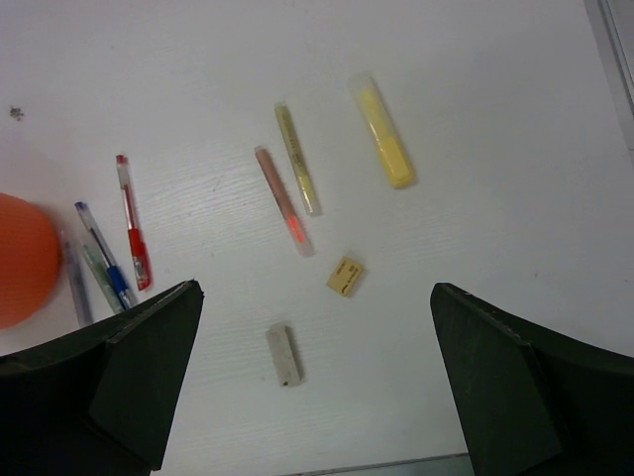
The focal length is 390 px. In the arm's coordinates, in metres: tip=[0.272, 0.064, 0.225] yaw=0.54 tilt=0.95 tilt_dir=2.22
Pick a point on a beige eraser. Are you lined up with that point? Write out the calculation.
Beige eraser: pixel (344, 276)
Where the gripper would land if lowered vertically: (355, 278)
Gap right in the picture ≈ -0.011 m
Gap up in the picture ≈ 0.002 m
Picture right, in the arm's axes = (cos(yaw), sin(yaw)) = (cos(0.54), sin(0.54)) = (0.858, 0.514)
Picture up, in the arm's axes = (-sin(yaw), cos(yaw)) = (-0.514, 0.858)
Move = gap right × picture right + gap up × picture up = -0.011 × (0.858, 0.514) + 0.002 × (-0.514, 0.858) = (-0.010, -0.004) m
Target = tip + move = (0.272, 0.064) + (-0.010, -0.004) = (0.262, 0.060) m
Distance to move = √((-0.010)² + (-0.004)²) = 0.011 m
Lined up (within 0.02 m)? 0.011 < 0.02, so yes
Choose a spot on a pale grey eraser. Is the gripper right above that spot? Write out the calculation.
Pale grey eraser: pixel (283, 354)
Where the gripper would land if lowered vertically: (355, 278)
Gap right in the picture ≈ -0.068 m
Gap up in the picture ≈ -0.071 m
Picture right, in the arm's axes = (cos(yaw), sin(yaw)) = (cos(0.54), sin(0.54)) = (0.858, 0.514)
Picture up, in the arm's axes = (-sin(yaw), cos(yaw)) = (-0.514, 0.858)
Move = gap right × picture right + gap up × picture up = -0.068 × (0.858, 0.514) + (-0.071) × (-0.514, 0.858) = (-0.022, -0.096) m
Target = tip + move = (0.272, 0.064) + (-0.022, -0.096) = (0.250, -0.032) m
Distance to move = √((-0.022)² + (-0.096)²) = 0.098 m
Lined up (within 0.02 m)? 0.098 ≥ 0.02, so no
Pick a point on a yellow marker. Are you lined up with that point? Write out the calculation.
Yellow marker: pixel (383, 134)
Where the gripper would land if lowered vertically: (355, 278)
Gap right in the picture ≈ 0.029 m
Gap up in the picture ≈ 0.134 m
Picture right, in the arm's axes = (cos(yaw), sin(yaw)) = (cos(0.54), sin(0.54)) = (0.858, 0.514)
Picture up, in the arm's axes = (-sin(yaw), cos(yaw)) = (-0.514, 0.858)
Move = gap right × picture right + gap up × picture up = 0.029 × (0.858, 0.514) + 0.134 × (-0.514, 0.858) = (-0.044, 0.130) m
Target = tip + move = (0.272, 0.064) + (-0.044, 0.130) = (0.228, 0.194) m
Distance to move = √((-0.044)² + 0.130²) = 0.137 m
Lined up (within 0.02 m)? 0.137 ≥ 0.02, so no
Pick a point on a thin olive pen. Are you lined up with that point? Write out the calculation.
Thin olive pen: pixel (296, 159)
Where the gripper would land if lowered vertically: (355, 278)
Gap right in the picture ≈ -0.055 m
Gap up in the picture ≈ 0.116 m
Picture right, in the arm's axes = (cos(yaw), sin(yaw)) = (cos(0.54), sin(0.54)) = (0.858, 0.514)
Picture up, in the arm's axes = (-sin(yaw), cos(yaw)) = (-0.514, 0.858)
Move = gap right × picture right + gap up × picture up = -0.055 × (0.858, 0.514) + 0.116 × (-0.514, 0.858) = (-0.107, 0.071) m
Target = tip + move = (0.272, 0.064) + (-0.107, 0.071) = (0.165, 0.135) m
Distance to move = √((-0.107)² + 0.071²) = 0.128 m
Lined up (within 0.02 m)? 0.128 ≥ 0.02, so no
